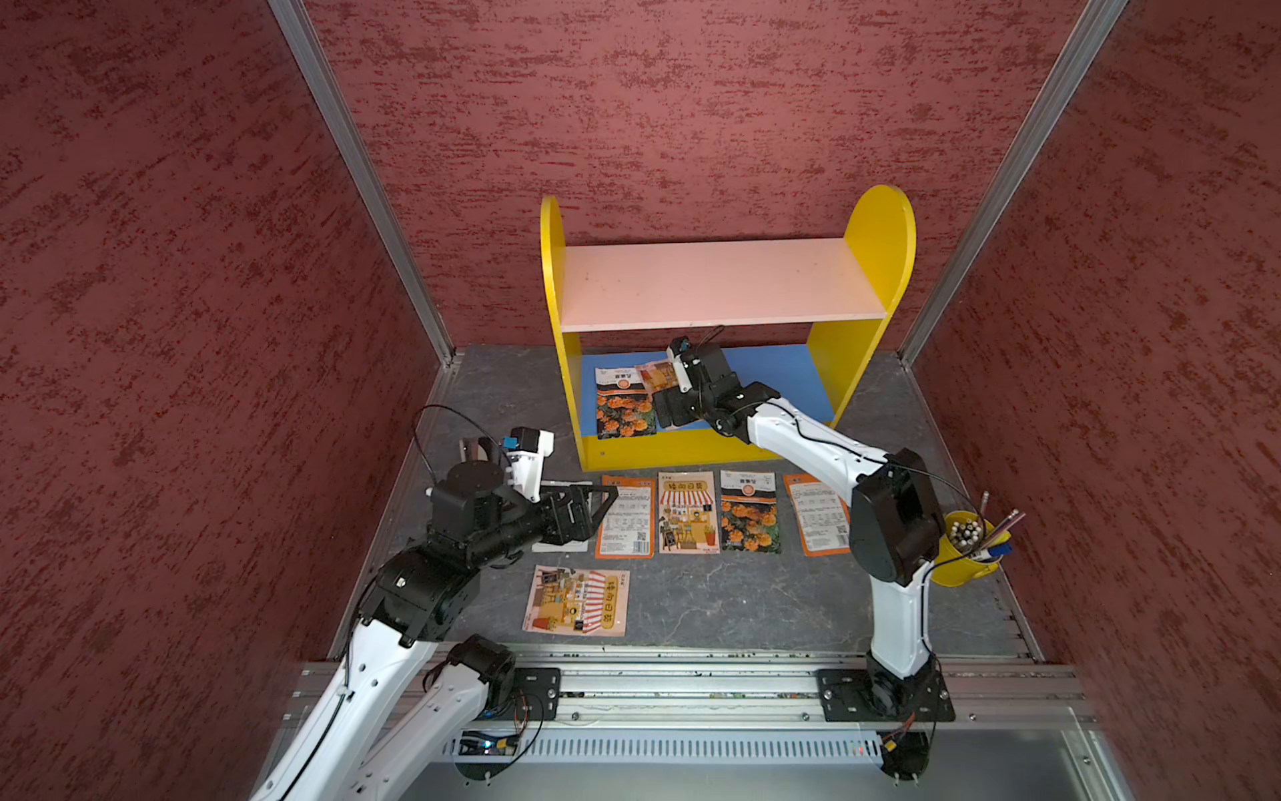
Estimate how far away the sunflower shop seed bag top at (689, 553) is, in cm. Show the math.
True size ≈ 11.3 cm
Opposite edges: (659, 553), (719, 553)
Size in the image = 719 - 659 = 60 px
Focal length ≈ 480 px
Distance from the camera = focal length × true size / size in the image = 480 × 11.3 / 60 = 90.4 cm
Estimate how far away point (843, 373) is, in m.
0.84
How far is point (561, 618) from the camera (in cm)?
82.7
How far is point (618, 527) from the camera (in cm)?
93.3
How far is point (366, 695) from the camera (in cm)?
42.3
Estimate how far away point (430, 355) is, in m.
1.21
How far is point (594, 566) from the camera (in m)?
0.89
